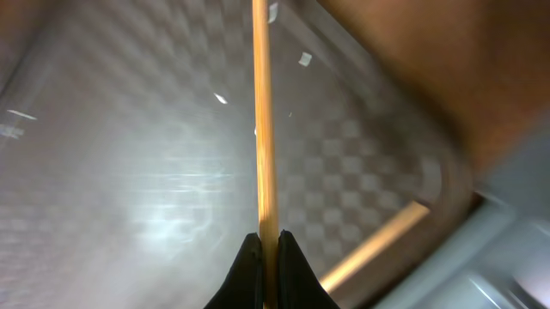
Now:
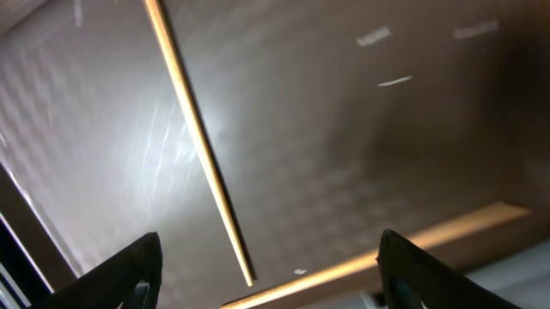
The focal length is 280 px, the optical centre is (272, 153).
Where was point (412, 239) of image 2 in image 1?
[343, 258]
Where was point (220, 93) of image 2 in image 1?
[127, 186]
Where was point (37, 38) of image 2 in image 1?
out of view
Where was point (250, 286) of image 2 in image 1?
out of view
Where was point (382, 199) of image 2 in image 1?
[300, 231]
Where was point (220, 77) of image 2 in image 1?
[122, 174]
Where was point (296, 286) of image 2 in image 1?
out of view
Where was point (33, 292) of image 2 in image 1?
out of view
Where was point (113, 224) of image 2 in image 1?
out of view
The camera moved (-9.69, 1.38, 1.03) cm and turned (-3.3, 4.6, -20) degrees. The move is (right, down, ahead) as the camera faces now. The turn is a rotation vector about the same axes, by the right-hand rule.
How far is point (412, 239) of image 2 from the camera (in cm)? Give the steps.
Same point in image 1: (343, 258)
Lens distortion: small
With the camera's turn undone = (343, 258) rotated by (3.3, -4.6, 20) degrees = (283, 253)
Disparity in x = 283 - 412 = -129 px
Pixels from centre = 283 - 272 = 11 px
Depth = (focal length * move right - pixels from centre * move ahead) / disparity = (280 * (-9.69) - 11 * 1.03) / (-129) = (-2713.2 - 11.33) / (-129) = -2724.53 / (-129) = 21.1 cm
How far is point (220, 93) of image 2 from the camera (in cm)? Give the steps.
Same point in image 1: (127, 186)
Lens distortion: small
With the camera's turn undone = (127, 186) rotated by (3.3, -4.6, 20) degrees = (98, 113)
Disparity in x = 98 - 220 = -122 px
Pixels from centre = 98 - 272 = -174 px
Depth = (focal length * move right - pixels from centre * move ahead) / disparity = (280 * (-9.69) - (-174) * 1.03) / (-122) = (-2713.2 - (-179.22)) / (-122) = -2533.98 / (-122) = 20.8 cm
